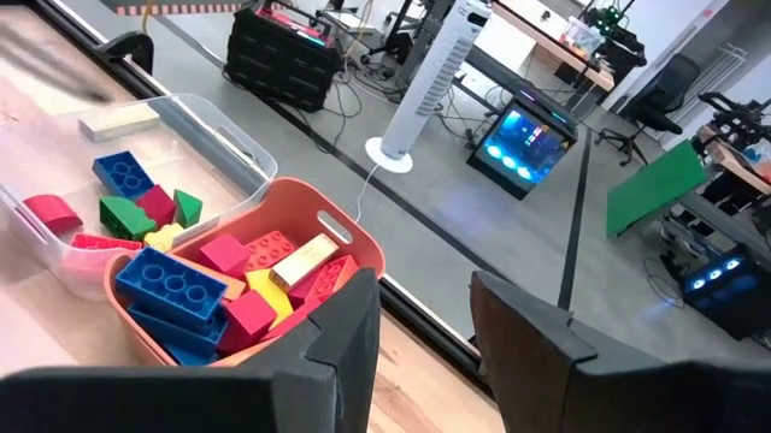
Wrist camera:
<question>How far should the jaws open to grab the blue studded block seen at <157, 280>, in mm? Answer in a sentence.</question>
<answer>The blue studded block seen at <157, 280> measures 36 millimeters across.</answer>
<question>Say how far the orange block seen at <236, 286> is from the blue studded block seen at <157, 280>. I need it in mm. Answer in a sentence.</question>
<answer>The distance separating the orange block seen at <236, 286> and the blue studded block seen at <157, 280> is roughly 63 millimeters.</answer>
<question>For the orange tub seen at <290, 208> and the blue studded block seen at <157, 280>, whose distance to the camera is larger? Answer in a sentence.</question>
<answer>Of the orange tub seen at <290, 208> and the blue studded block seen at <157, 280>, the more remote from the camera is the orange tub.</answer>
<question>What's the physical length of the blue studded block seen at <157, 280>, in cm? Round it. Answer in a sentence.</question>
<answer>The true length of the blue studded block seen at <157, 280>, not its pixel size, is 6 centimeters.</answer>
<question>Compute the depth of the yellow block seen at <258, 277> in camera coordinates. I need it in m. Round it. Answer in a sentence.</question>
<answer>The yellow block seen at <258, 277> is at a depth of 0.35 meters.</answer>
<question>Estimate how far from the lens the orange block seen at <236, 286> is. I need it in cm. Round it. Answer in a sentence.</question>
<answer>The distance between the lens and the orange block seen at <236, 286> is 31 centimeters.</answer>
